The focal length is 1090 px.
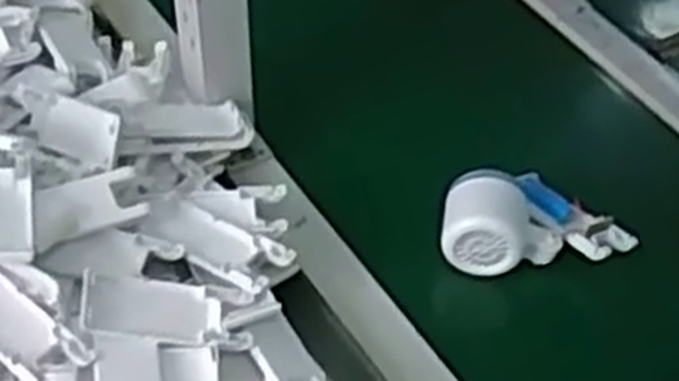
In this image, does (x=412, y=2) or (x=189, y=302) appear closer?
(x=189, y=302)

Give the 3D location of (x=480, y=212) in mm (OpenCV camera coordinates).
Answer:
(96, 15, 740)

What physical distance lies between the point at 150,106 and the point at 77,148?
61 mm

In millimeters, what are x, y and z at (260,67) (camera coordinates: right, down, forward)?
(-83, -129, 1170)

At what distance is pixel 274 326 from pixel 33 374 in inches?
5.76

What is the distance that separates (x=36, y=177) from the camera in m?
0.707

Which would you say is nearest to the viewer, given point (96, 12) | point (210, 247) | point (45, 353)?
point (45, 353)

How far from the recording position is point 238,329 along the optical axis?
67.6 centimetres

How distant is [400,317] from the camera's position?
736 mm

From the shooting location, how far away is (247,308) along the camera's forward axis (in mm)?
683

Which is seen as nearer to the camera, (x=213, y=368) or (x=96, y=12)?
(x=213, y=368)

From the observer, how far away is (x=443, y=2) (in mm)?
1104

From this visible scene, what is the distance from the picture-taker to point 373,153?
1144 mm

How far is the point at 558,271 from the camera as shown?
78.0cm

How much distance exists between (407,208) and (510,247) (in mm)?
412

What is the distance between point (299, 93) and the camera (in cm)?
116.8

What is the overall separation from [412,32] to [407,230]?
8.14 inches

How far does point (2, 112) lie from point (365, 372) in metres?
0.319

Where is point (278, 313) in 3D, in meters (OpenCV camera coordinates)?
(-0.038, 0.077, 0.684)

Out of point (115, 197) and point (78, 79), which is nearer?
point (115, 197)

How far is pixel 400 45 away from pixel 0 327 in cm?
59.4

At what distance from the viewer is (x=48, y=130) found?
76.8 centimetres

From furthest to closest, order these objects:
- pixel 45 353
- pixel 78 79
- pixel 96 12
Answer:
pixel 96 12
pixel 78 79
pixel 45 353
